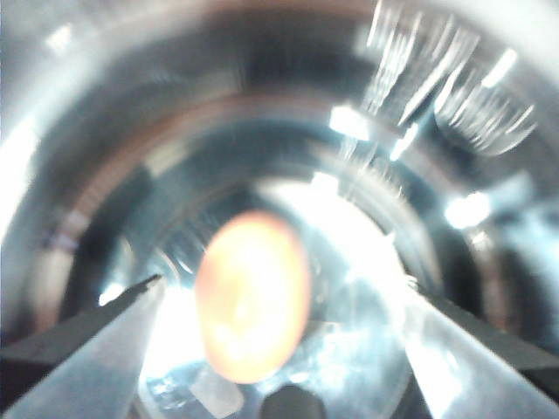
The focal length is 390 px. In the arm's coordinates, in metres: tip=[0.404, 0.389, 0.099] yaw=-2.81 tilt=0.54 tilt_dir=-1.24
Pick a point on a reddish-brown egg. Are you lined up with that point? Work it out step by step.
Reddish-brown egg: at (254, 298)
Spot straight below the gripper: (286, 284)
Error right in the picture ≈ -0.011 m
Error up in the picture ≈ -0.005 m
Picture right, in the arm's axes = (cos(yaw), sin(yaw)) = (cos(-2.81), sin(-2.81)) = (-0.946, -0.326)
Picture up, in the arm's axes = (-sin(yaw), cos(yaw)) = (0.326, -0.946)
Move = error right × picture right + error up × picture up = -0.011 × (-0.946, -0.326) + (-0.005) × (0.326, -0.946) = (0.009, 0.008) m
New position = tip + move = (0.404, 0.389) + (0.009, 0.008) = (0.413, 0.397) m
Length of the move = √(0.009² + 0.008²) = 0.012 m
Lined up (within 0.02 m)? 0.012 < 0.02, so yes
